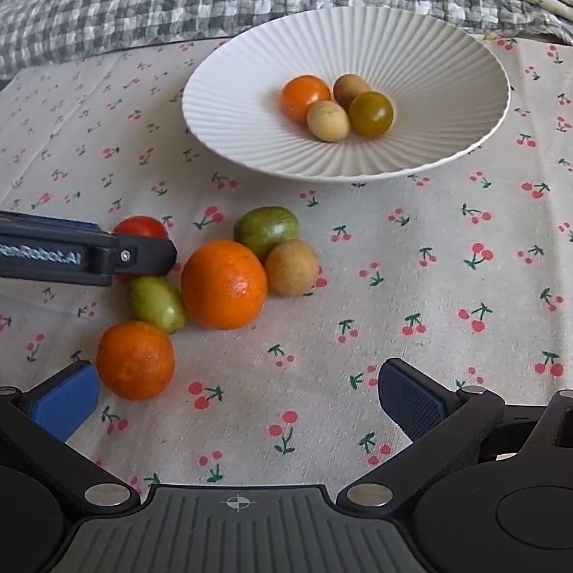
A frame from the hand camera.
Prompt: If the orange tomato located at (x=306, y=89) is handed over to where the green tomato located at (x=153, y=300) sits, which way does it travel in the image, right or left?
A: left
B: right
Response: A: left

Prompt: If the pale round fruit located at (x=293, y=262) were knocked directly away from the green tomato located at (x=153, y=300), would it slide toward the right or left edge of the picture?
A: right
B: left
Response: A: right

